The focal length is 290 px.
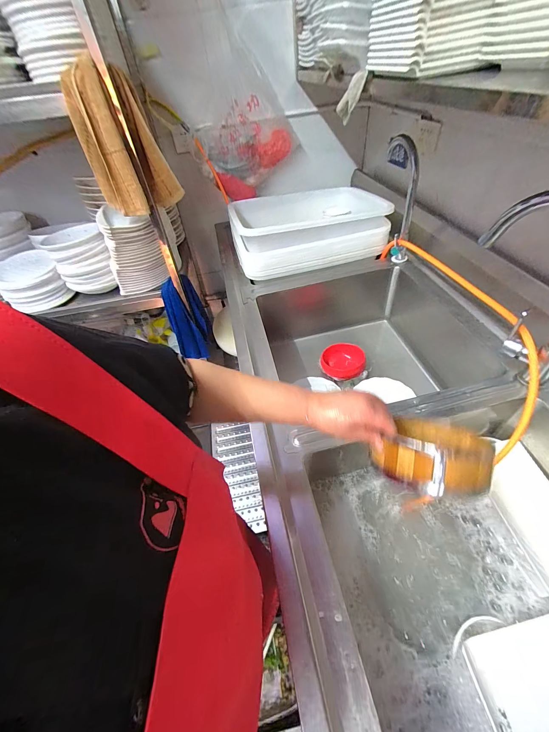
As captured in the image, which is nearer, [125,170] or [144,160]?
[125,170]

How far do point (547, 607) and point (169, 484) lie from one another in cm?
70.4

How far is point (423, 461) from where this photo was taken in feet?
1.193

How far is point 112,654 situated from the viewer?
0.552ft

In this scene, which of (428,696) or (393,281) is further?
(393,281)

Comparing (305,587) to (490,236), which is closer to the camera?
(305,587)

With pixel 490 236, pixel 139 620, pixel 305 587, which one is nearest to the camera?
pixel 139 620

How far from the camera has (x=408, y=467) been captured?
0.376 m

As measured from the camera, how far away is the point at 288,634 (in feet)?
1.280

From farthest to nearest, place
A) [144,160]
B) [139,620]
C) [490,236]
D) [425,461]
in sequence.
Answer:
[144,160]
[490,236]
[425,461]
[139,620]

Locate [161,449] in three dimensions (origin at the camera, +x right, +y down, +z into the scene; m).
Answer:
(-0.096, 0.071, 0.242)

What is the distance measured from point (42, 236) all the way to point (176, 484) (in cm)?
130.7

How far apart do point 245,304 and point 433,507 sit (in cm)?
74.1

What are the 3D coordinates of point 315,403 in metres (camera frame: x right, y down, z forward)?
(0.059, 0.054, 0.408)

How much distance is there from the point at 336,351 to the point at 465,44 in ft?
2.362

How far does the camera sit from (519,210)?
0.472m

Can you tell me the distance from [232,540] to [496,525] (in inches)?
23.73

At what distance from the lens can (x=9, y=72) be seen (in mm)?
688

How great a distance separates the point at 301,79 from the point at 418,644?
5.421 ft

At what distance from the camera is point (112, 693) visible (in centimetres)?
16.1

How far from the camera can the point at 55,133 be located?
0.990 metres

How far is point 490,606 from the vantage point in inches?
20.62

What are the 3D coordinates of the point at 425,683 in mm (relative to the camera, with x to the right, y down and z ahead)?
(244, 515, 463)
